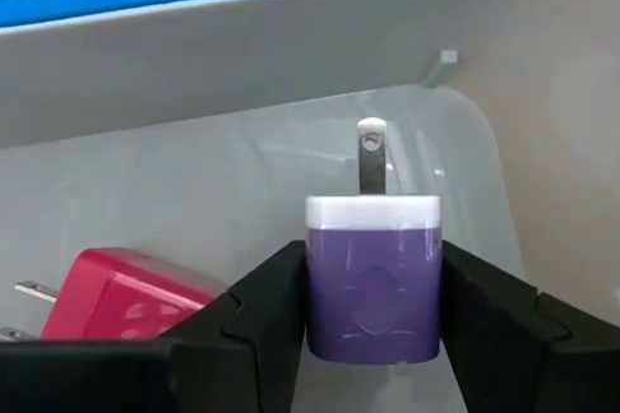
Which is farther away in this picture, the grey bin or the purple charger?
The grey bin
Quick one: is the purple charger under 60 mm wide? Write 1 for yes and 0 for no.
1
If you stretched a string from the grey bin @ (236,184) straight to the purple charger @ (373,277), how long would it be, in mm? Roughly is fine.
57 mm
